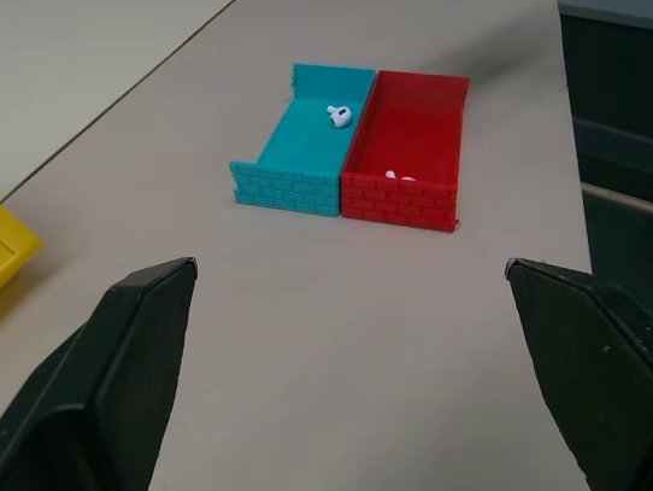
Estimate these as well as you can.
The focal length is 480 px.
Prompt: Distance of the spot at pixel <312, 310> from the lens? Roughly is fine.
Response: 0.25 m

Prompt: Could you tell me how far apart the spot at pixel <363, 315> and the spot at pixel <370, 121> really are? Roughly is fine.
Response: 0.17 m

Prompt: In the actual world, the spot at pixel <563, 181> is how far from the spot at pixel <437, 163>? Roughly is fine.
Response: 0.08 m

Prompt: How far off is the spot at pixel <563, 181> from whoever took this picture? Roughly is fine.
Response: 0.32 m

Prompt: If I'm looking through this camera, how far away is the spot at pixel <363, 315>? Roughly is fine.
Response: 0.25 m

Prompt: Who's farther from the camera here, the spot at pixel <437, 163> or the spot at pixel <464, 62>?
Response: the spot at pixel <464, 62>

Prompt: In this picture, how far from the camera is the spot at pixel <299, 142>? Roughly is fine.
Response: 0.36 m

